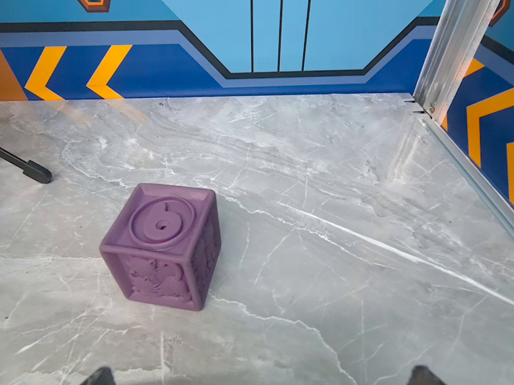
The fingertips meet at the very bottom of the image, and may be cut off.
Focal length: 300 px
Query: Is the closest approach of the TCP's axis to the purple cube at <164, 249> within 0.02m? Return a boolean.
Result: false
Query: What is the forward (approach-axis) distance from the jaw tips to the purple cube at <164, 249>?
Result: 8cm
